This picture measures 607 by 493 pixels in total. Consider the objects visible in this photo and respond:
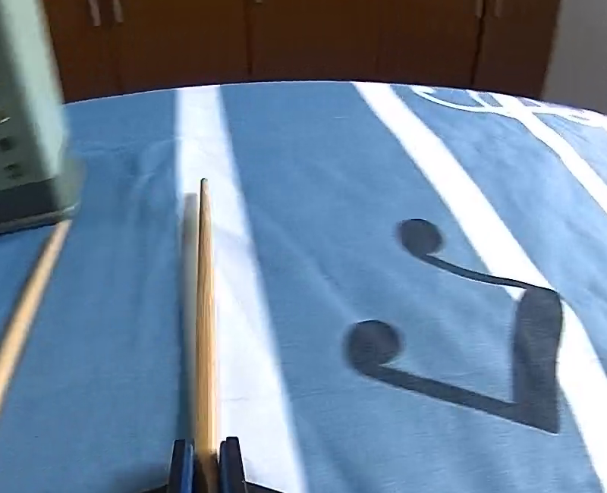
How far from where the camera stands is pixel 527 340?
0.165 metres

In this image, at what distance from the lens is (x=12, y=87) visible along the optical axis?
0.151 metres

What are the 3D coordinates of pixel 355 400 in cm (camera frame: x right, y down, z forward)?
(1.7, 4.6, 13.8)

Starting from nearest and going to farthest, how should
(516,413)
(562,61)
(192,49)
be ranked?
(516,413), (192,49), (562,61)

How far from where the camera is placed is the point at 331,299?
17.1 centimetres

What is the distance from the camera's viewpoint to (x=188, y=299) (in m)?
0.164

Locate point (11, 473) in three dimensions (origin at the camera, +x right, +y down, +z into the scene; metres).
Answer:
(-0.084, 0.064, 0.105)

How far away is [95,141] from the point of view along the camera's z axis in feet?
0.835

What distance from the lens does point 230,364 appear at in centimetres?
14.4

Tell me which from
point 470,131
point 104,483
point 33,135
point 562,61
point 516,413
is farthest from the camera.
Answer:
point 562,61

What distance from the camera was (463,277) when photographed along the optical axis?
18.8 cm

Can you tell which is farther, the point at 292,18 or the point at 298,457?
the point at 292,18

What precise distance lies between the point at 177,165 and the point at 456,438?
0.182 meters

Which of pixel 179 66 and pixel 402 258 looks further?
pixel 179 66

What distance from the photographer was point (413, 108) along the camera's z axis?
0.321 metres

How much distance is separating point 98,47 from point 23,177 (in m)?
1.154

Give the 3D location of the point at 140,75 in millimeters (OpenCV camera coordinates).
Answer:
(-430, -501, 1213)

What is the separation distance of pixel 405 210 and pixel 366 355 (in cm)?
9.1

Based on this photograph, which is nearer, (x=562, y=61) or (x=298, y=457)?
(x=298, y=457)

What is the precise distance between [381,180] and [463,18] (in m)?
1.426

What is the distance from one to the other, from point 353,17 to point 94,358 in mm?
1376

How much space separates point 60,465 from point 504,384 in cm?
14.7

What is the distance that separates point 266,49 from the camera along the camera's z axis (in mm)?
1283
